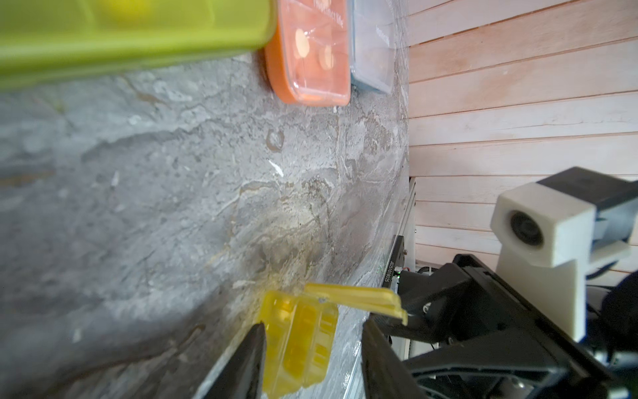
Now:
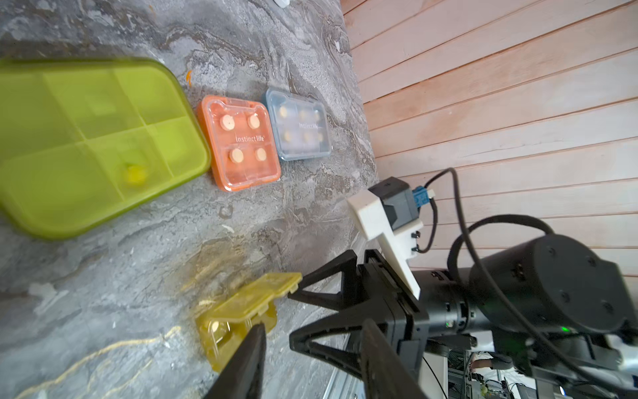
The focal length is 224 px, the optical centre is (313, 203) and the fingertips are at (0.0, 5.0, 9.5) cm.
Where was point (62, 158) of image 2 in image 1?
out of view
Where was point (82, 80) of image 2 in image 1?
out of view
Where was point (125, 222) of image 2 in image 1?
[97, 110]
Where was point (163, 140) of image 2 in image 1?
out of view
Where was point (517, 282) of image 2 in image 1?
out of view
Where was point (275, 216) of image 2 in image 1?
[328, 163]
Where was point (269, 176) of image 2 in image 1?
[340, 95]
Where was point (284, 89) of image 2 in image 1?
out of view
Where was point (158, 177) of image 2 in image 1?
[180, 13]
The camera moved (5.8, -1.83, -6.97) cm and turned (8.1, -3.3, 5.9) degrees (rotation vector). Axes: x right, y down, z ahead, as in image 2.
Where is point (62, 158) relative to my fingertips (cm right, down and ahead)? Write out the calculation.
In image 1: out of view, so can't triangulate
Depth ≈ 9.8 cm
Right of the camera = (x - centre x) × depth / focal length = (62 - 313) × 9.8 / 224 = -11.0 cm
Down from the camera = (y - centre y) × depth / focal length = (158 - 203) × 9.8 / 224 = -2.0 cm
From the fingertips = (right, down, depth) - fingertips = (-11.0, -2.0, 9.8) - (0.0, 5.0, 9.5) = (-11.0, -7.0, 0.3) cm
Would closing now pinch that exact spot? no
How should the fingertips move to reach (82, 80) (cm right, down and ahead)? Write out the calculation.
In image 1: out of view, so can't triangulate
Depth ≈ 10.6 cm
Right of the camera ≈ -11.0 cm
Down from the camera ≈ -5.5 cm
From the fingertips = (right, down, depth) - fingertips = (-11.0, -5.5, 10.6) - (0.0, 5.0, 9.5) = (-11.0, -10.5, 1.1) cm
Would closing now pinch that exact spot? no
